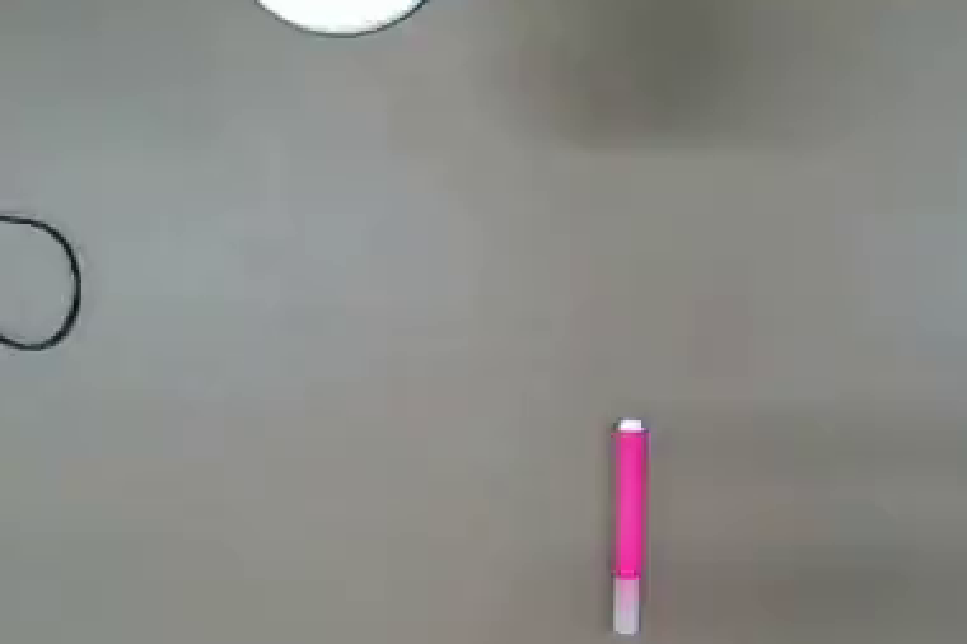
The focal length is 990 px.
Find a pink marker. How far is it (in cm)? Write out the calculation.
Pixel: (632, 444)
Endpoints: (631, 421), (631, 635)
Size in the image = 635 - 421 = 214 px
Real size ~ 13.3 cm
Distance = focal length * real size / size in the image = 990 * 13.3 / 214 = 61.5 cm
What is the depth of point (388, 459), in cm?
60.4
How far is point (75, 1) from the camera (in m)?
0.565
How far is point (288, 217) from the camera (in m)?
0.584
